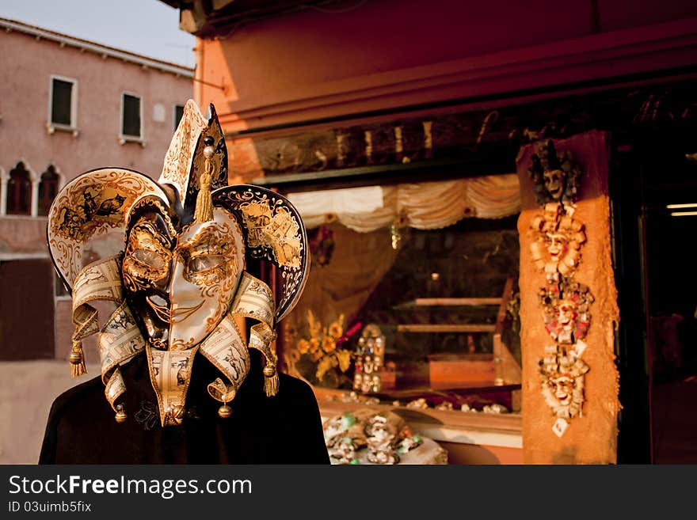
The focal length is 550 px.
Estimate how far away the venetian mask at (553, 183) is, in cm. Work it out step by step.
Edge pixels: (554, 169), (554, 201)
Actual size ≈ 20.0 cm
Apparent size = 201 - 169 = 32 px
Distance from the camera = focal length · actual size / apparent size = 550 · 20.0 / 32 = 343.8 cm
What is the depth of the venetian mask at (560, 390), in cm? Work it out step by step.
Edge pixels: (562, 375), (562, 405)
Actual size ≈ 18.7 cm
Apparent size = 405 - 375 = 30 px
Distance from the camera = focal length · actual size / apparent size = 550 · 18.7 / 30 = 342.8 cm
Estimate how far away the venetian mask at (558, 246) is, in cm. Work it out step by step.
Edge pixels: (557, 234), (557, 261)
Actual size ≈ 17.2 cm
Apparent size = 261 - 234 = 27 px
Distance from the camera = focal length · actual size / apparent size = 550 · 17.2 / 27 = 350.4 cm
